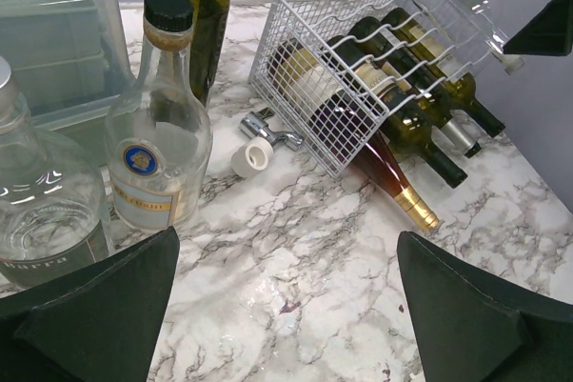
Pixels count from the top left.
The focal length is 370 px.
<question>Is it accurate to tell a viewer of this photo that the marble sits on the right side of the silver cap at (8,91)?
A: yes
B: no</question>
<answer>A: yes</answer>
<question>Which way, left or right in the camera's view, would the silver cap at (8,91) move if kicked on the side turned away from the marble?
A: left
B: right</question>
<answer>B: right</answer>
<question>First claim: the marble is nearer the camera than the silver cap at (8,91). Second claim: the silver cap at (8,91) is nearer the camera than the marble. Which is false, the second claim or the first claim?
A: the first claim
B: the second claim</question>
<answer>A: the first claim</answer>
